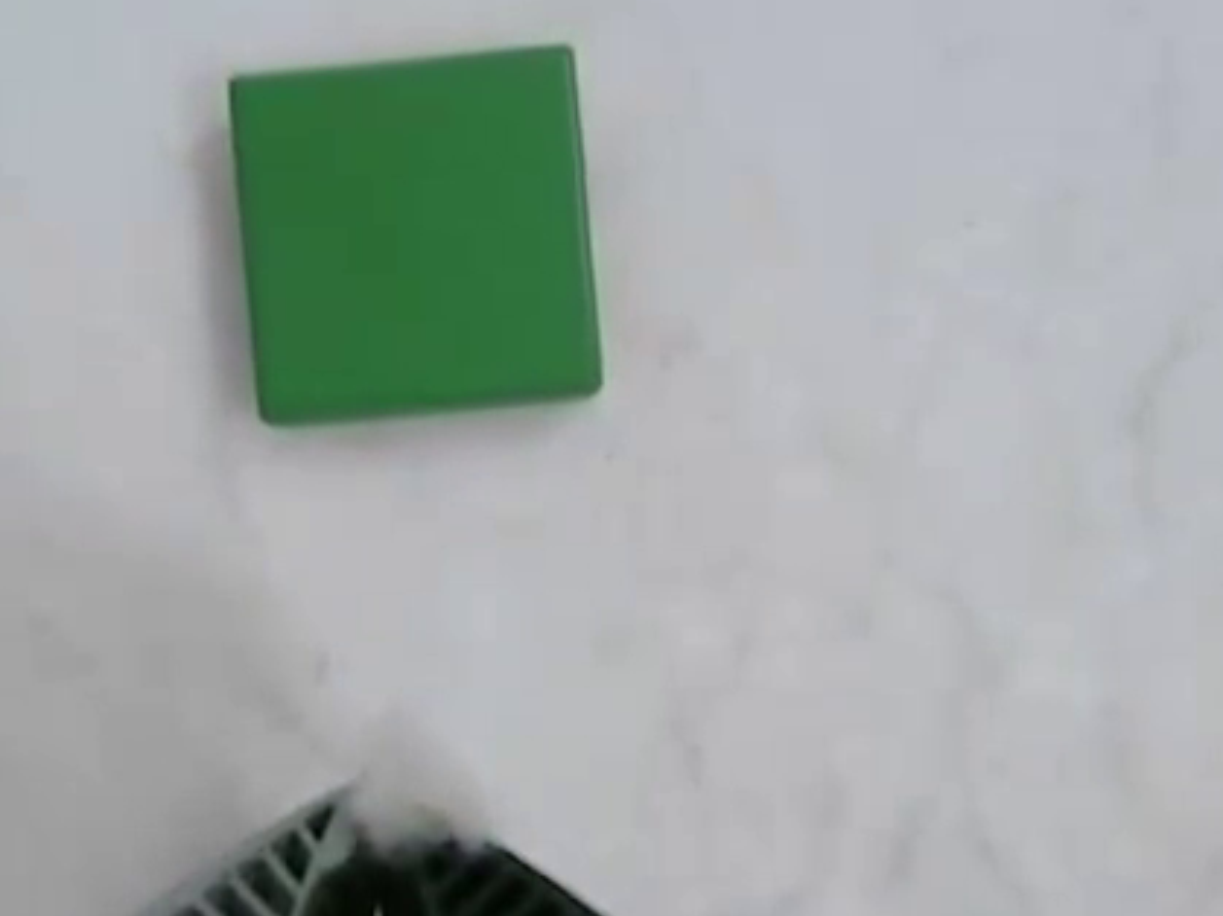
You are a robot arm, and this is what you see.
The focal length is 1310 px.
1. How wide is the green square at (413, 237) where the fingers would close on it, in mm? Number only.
35
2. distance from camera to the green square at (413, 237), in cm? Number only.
13.2
